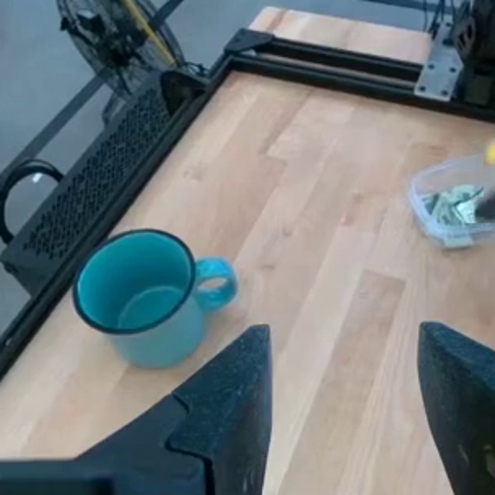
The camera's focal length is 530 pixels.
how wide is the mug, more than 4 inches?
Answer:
yes
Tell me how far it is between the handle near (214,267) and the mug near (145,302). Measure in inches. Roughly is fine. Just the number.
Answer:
4
